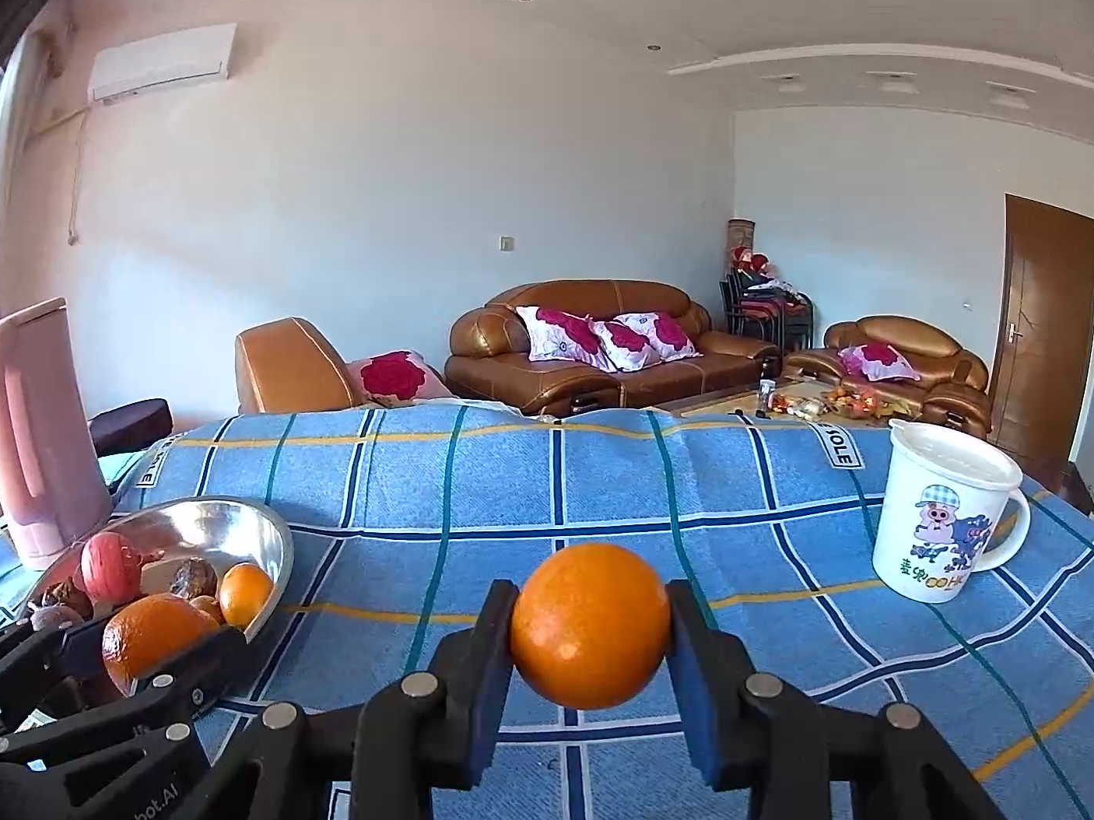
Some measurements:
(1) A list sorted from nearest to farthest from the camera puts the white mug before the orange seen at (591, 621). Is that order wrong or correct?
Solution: wrong
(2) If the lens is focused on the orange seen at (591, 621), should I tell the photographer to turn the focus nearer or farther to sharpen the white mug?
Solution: farther
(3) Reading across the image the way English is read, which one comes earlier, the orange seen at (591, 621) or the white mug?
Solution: the orange
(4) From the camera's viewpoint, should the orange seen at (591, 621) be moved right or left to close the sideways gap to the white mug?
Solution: right
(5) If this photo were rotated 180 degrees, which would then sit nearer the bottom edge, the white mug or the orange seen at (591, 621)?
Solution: the white mug
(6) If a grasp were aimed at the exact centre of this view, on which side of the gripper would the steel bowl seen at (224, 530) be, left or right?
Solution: left
